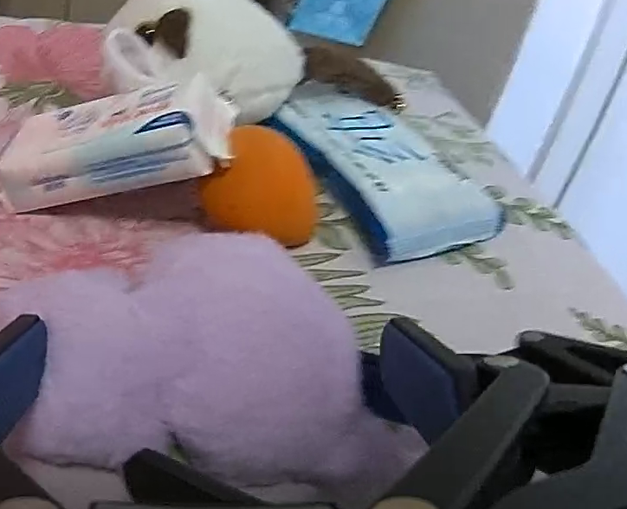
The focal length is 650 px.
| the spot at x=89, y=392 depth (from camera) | 5.5 inches |
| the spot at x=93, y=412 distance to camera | 5.5 inches |
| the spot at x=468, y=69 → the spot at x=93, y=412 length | 23.2 inches |
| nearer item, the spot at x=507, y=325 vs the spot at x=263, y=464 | the spot at x=263, y=464 |
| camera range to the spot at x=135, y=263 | 8.6 inches |
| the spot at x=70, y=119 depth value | 8.5 inches |
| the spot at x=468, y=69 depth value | 25.2 inches |
